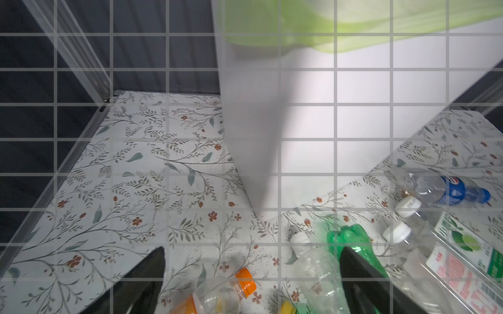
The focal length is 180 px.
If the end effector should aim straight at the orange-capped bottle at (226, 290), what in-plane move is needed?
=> 3.0 cm left / 15.2 cm down.
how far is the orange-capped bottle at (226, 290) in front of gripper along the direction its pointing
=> 6.7 cm.
